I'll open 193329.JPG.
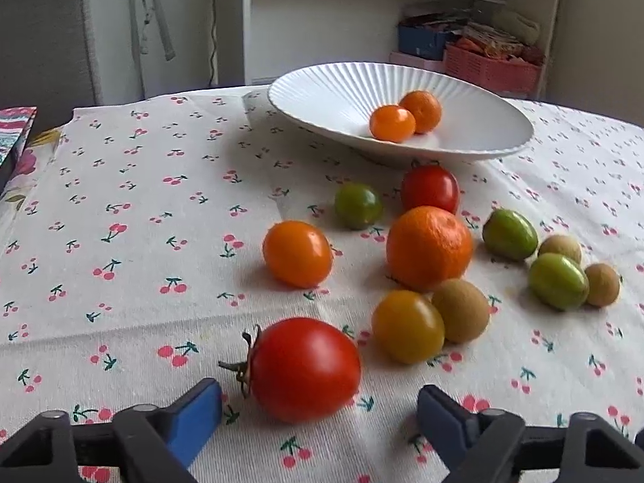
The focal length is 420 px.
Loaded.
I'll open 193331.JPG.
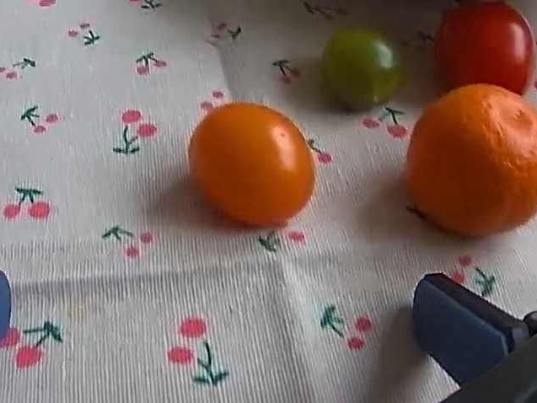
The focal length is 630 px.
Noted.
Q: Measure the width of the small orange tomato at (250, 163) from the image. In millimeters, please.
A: It's about 35 mm across.
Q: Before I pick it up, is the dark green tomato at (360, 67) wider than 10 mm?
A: yes
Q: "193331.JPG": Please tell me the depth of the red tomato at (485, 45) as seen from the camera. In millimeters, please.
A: Maybe 189 mm.
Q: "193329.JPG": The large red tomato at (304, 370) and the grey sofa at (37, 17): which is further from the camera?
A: Looks like the grey sofa.
